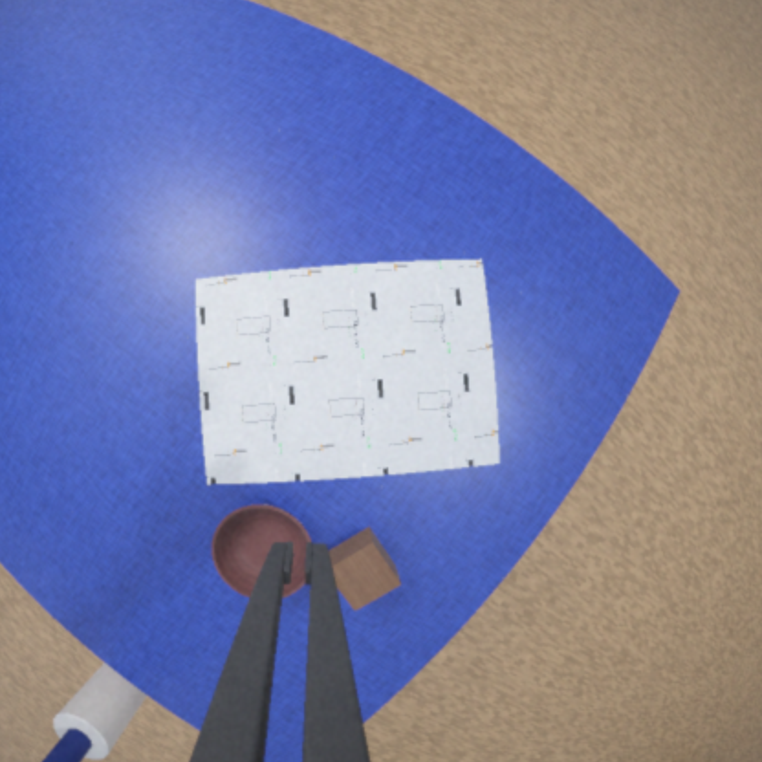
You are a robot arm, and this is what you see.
(1) Starting from the current fingertip position, how should the arm move in the gripper frame to reach the block (metres)? Format: JSON Use signs: + is left and down and forward.
Solution: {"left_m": -0.041, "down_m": 0.162, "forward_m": 0.179}
(2) Starting from the current fingertip position, how should the arm move in the gripper frame to reach the spot at <583, 367> (metres)? Format: JSON Positive means left and down and forward.
Solution: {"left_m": -0.284, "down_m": 0.000, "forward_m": 0.277}
(3) Starting from the current fingertip position, how should the arm move in the gripper frame to reach the spot at <484, 319> (metres)? Format: JSON Use signs: + is left and down and forward.
Solution: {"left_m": -0.168, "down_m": -0.045, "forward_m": 0.295}
(4) Starting from the current fingertip position, how should the arm move in the gripper frame to reach the spot at <539, 257> (metres)? Format: JSON Count left and down and forward as positive.
Solution: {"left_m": -0.237, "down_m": -0.113, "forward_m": 0.315}
(5) Is the sheet of paper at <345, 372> left or right of the gripper, and by how much (metres)? Format: JSON Count left as positive.
Solution: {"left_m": -0.027}
(6) How far sideways must you move the gripper to be aligned with the bowl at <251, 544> (metres)? Format: JSON Count left as positive.
Solution: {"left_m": 0.068}
(7) Compute the distance along the gripper's forward axis from the finger tips to the bowl. Measure in metres. Format: JSON
Solution: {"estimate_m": 0.228}
